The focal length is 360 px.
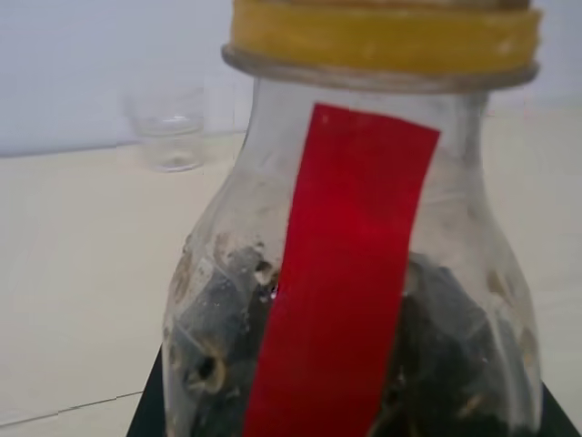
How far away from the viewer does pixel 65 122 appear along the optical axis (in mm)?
466

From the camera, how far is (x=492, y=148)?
17.82 inches

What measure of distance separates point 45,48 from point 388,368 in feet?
1.721

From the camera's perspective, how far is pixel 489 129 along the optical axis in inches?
20.68

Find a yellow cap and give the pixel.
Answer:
(382, 35)

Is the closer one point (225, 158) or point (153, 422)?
point (153, 422)

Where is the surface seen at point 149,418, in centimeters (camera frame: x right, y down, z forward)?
(-2.7, 3.9, 7.0)

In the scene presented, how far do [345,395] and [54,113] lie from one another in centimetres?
51.2

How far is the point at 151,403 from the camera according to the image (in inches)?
2.85

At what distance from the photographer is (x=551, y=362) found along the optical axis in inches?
7.27

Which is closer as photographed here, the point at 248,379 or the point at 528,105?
the point at 248,379

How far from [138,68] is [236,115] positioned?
13.9 centimetres

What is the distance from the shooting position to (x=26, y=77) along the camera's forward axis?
1.420 ft

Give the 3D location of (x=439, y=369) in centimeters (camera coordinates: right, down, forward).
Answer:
(2.8, 2.8, 6.7)

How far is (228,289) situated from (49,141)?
0.453 m

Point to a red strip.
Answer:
(346, 274)

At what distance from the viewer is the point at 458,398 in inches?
2.37

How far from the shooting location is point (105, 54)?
446 mm

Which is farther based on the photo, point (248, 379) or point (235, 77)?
point (235, 77)
